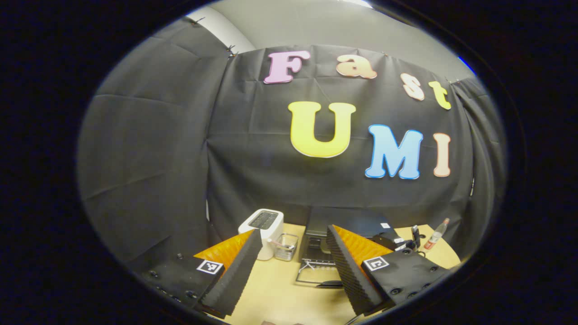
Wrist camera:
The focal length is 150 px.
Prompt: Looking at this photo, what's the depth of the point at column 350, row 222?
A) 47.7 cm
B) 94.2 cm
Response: A) 47.7 cm

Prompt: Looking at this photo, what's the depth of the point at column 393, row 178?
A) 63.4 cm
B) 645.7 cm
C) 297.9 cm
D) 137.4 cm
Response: A) 63.4 cm

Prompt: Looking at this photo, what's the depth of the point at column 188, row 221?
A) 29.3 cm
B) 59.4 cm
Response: B) 59.4 cm

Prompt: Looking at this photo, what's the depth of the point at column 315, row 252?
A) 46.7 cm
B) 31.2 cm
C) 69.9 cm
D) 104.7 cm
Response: A) 46.7 cm

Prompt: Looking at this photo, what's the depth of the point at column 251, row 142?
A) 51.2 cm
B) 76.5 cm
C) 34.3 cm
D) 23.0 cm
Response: B) 76.5 cm

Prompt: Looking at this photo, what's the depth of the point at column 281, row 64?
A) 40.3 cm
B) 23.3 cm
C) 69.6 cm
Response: C) 69.6 cm

